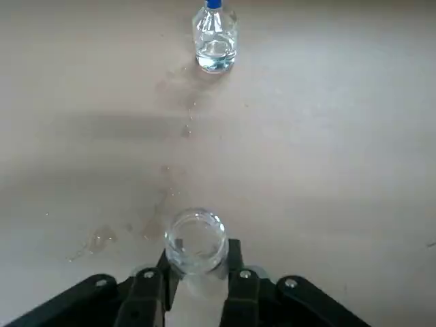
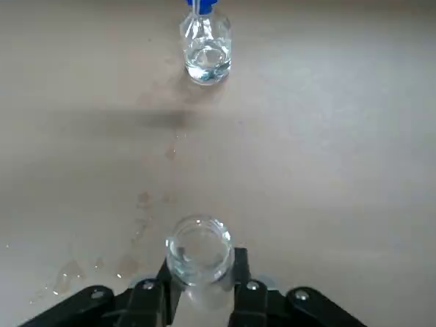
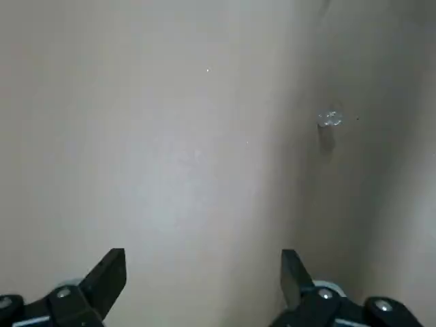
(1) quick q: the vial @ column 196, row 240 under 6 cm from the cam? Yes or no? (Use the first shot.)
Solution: No.
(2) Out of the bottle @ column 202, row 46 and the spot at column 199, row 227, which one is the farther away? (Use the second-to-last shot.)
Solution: The bottle @ column 202, row 46.
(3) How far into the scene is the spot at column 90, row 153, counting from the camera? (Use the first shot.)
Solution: 33 cm.
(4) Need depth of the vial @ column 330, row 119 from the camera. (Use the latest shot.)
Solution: 56 cm.
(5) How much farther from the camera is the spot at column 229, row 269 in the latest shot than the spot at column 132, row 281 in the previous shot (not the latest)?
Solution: 36 cm.
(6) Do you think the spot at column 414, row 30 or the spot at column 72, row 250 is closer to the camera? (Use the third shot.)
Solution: The spot at column 414, row 30.
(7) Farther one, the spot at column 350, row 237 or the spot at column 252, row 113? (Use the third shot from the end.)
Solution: The spot at column 252, row 113.
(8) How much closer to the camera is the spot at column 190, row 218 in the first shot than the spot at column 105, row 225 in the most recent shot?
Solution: 49 cm.
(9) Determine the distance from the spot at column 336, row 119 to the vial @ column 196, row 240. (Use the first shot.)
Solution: 28 cm.
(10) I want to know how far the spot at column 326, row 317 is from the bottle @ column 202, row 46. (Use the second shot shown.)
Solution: 30 cm.
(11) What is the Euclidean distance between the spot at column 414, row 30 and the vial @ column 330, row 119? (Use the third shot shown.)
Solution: 23 cm.
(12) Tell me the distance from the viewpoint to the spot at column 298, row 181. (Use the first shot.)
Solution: 30 cm.
